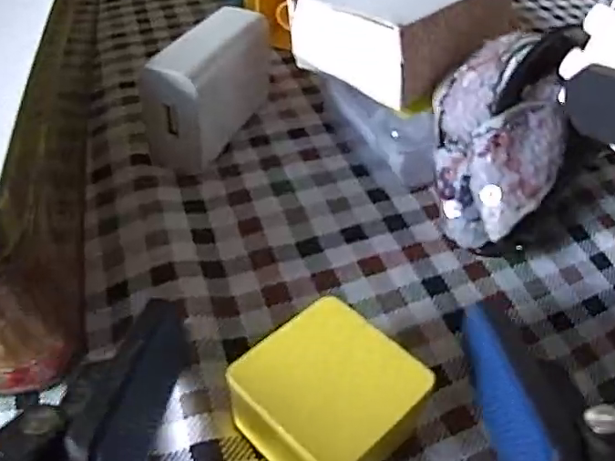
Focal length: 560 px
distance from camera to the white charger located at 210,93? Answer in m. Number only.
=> 0.16
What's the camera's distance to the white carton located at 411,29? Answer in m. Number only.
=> 0.15
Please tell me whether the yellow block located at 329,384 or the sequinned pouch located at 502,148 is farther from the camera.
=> sequinned pouch
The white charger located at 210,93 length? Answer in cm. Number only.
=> 6
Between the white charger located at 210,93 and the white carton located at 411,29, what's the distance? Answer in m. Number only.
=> 0.06
